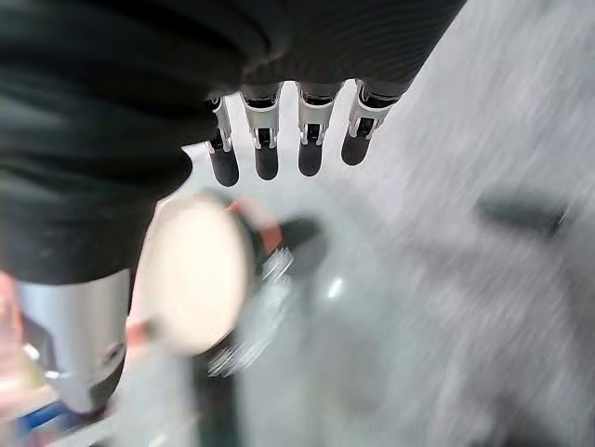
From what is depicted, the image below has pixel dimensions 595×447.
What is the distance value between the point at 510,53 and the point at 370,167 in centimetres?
31.2

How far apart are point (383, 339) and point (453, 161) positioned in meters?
0.40

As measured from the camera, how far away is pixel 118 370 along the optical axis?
0.235 feet

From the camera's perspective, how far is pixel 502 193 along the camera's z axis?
1.786 ft

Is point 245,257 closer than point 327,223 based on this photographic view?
Yes

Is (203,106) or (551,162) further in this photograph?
(551,162)

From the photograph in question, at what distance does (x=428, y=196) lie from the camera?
1.990 ft

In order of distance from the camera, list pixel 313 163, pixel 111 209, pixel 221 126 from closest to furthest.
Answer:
pixel 111 209 < pixel 221 126 < pixel 313 163

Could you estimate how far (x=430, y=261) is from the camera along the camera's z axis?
60.5 cm

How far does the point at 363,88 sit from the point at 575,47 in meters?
0.65

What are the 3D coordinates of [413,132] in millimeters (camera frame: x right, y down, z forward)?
(269, -221, 620)

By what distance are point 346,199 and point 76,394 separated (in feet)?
2.19

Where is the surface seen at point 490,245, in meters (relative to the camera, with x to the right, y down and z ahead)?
(0.385, 0.013, 0.557)

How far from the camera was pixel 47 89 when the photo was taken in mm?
39

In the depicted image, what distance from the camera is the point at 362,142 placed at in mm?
165

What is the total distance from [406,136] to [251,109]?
0.58 meters

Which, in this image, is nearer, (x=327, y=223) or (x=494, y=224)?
(x=494, y=224)

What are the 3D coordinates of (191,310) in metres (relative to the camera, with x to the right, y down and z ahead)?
(-0.121, 0.093, 0.380)

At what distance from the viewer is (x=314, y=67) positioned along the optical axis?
0.280 ft

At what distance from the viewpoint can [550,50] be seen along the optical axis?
1.682 feet

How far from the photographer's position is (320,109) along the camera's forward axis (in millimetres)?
148

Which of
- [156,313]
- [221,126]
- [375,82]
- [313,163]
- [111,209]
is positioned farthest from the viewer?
[156,313]

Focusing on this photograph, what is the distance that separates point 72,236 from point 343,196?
26.57 inches
